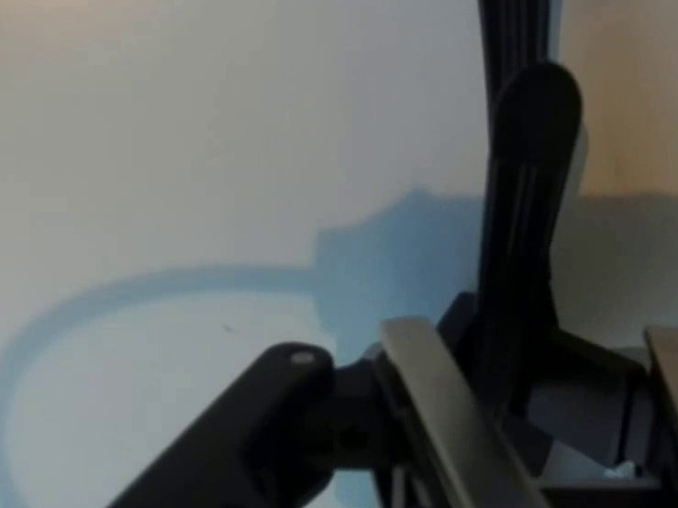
Can you tell how far point (398,163) is from the camera, in mm?

153 mm

Report the depth value at point (610,285). [mm]

161 mm

Range to point (247,38), in mm?

146 mm

From where this photo was taken, how far away is point (213,195), in mm?

155 mm

Give the depth of point (6,138) relative to the camera. [mm]

152 mm

Please tell me the depth of point (627,190) as seen from the camera. [mm]

154 mm

Work out how far point (600,39) is from the camera's viewpoint. [mm]

145 mm

